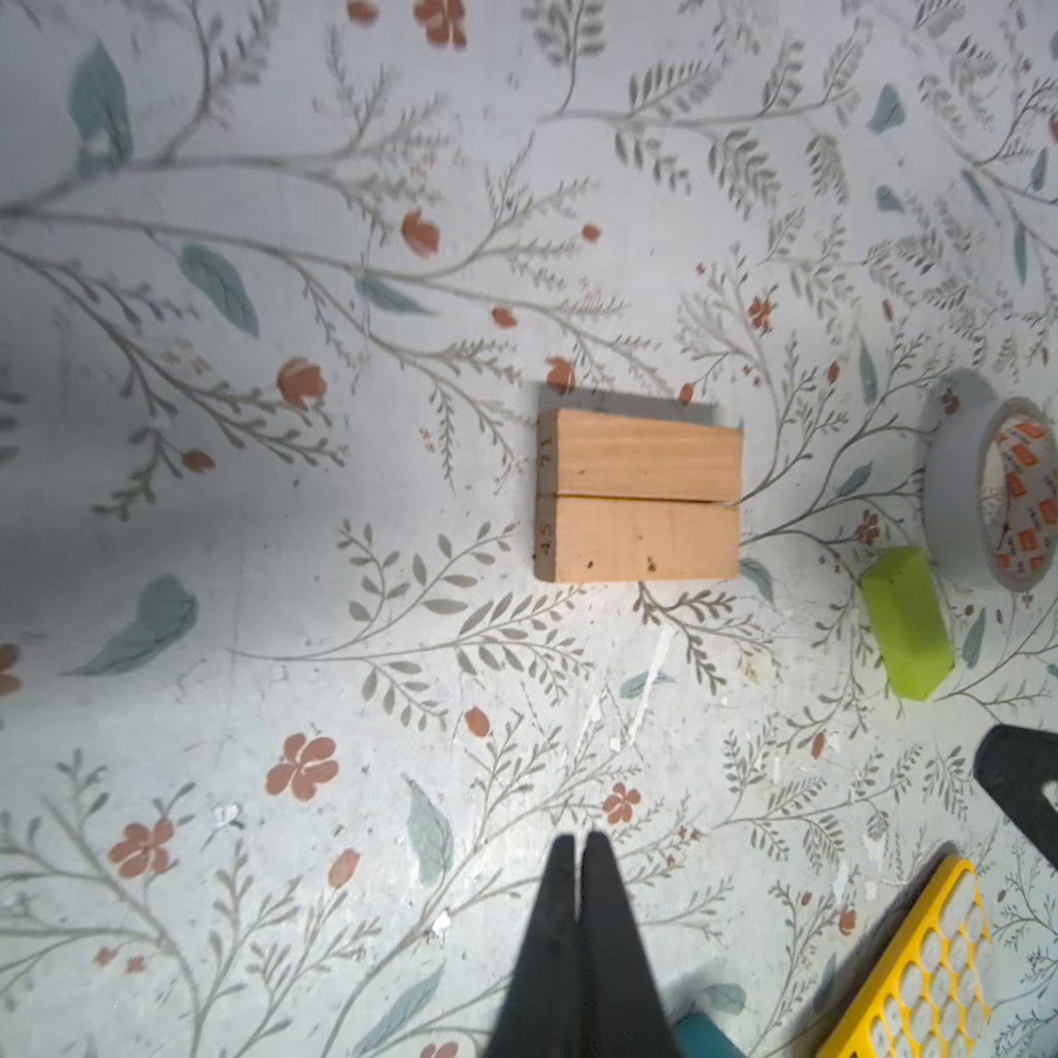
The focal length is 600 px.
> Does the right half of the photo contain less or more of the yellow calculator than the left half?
more
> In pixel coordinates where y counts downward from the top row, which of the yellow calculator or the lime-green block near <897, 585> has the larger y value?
the yellow calculator
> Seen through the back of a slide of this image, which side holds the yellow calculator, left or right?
left
